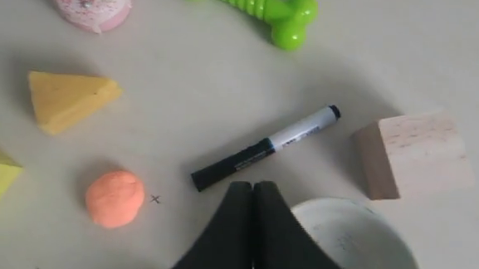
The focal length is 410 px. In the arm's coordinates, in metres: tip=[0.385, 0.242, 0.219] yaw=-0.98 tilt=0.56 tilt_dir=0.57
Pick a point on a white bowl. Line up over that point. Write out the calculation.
White bowl: at (355, 237)
Going straight down, the gripper lands at: (240, 191)
Offset right in the image ≈ 0.092 m
Offset up in the image ≈ -0.033 m
Image right, in the arm's axes = (cos(yaw), sin(yaw)) = (cos(-0.98), sin(-0.98)) = (0.557, -0.830)
Image up, in the arm's axes = (-sin(yaw), cos(yaw)) = (0.830, 0.557)
Move = offset right × image right + offset up × image up = 0.092 × (0.557, -0.830) + (-0.033) × (0.830, 0.557) = (0.024, -0.095) m
Target = tip + move = (0.385, 0.242) + (0.024, -0.095) = (0.409, 0.147) m
Length of the move = √(0.024² + (-0.095)²) = 0.098 m
Lined up already (within 0.02 m)? 0.098 ≥ 0.02, so no
